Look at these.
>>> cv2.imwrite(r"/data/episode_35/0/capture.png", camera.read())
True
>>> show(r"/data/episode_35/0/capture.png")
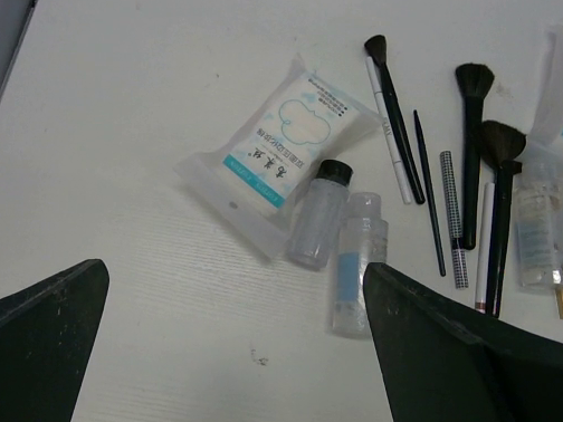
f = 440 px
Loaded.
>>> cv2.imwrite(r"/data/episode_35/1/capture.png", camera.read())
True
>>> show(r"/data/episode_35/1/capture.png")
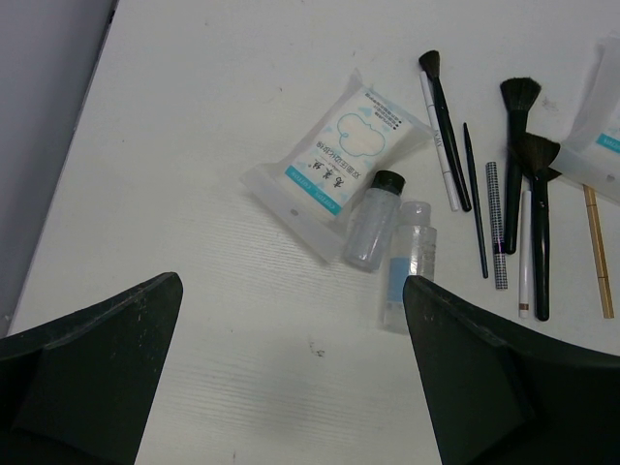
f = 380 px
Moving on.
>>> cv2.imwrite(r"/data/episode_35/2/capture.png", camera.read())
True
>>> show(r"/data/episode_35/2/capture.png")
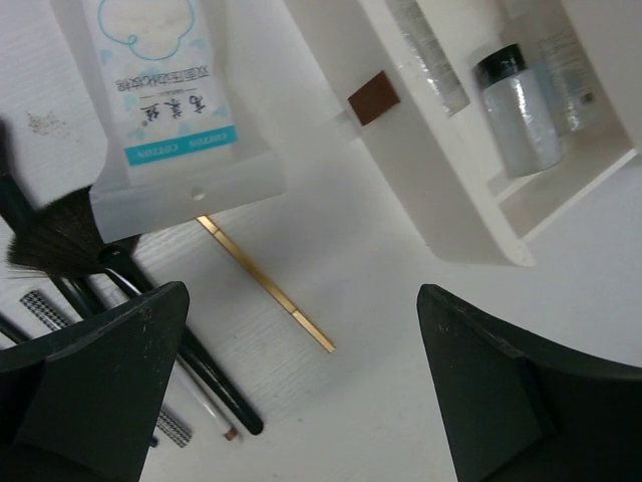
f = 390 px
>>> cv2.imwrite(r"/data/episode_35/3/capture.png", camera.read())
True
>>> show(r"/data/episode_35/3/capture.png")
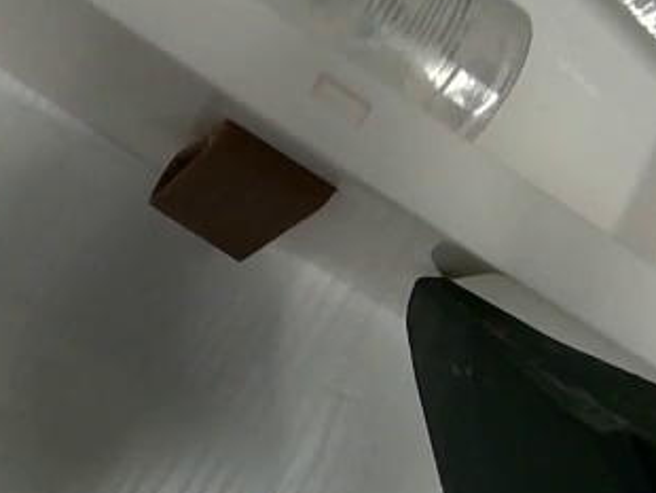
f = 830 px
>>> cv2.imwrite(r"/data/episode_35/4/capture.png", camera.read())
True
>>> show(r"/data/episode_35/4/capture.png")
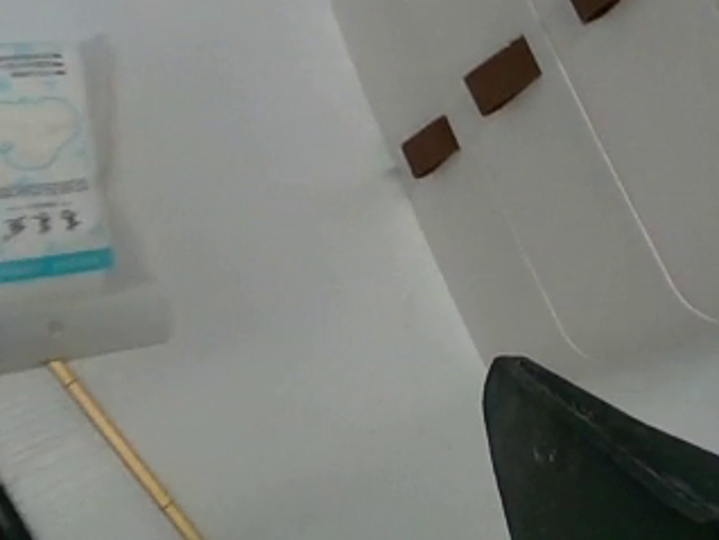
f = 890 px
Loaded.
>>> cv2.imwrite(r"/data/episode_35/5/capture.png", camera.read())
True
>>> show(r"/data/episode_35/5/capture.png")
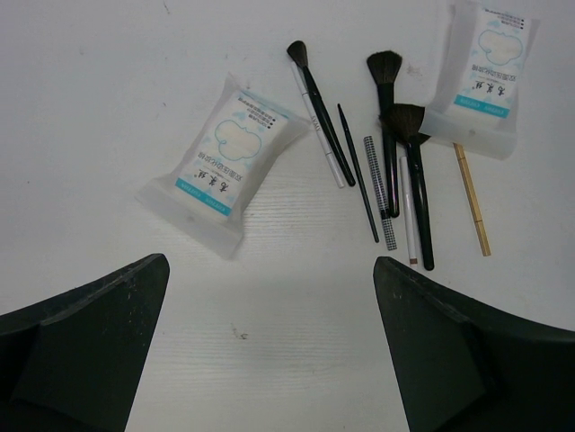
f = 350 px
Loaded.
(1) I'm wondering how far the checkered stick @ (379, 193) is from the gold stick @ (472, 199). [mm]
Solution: approx. 106 mm
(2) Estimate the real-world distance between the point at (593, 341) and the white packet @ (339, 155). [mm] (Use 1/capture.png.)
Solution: approx. 303 mm
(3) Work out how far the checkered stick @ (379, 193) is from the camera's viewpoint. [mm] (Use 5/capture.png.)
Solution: approx. 385 mm
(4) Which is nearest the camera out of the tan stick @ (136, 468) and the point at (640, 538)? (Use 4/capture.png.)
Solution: the point at (640, 538)
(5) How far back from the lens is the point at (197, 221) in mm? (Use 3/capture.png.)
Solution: approx. 137 mm
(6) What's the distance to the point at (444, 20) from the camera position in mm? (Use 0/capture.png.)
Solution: approx. 468 mm
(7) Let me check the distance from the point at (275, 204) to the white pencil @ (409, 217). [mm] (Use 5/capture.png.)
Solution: approx. 148 mm
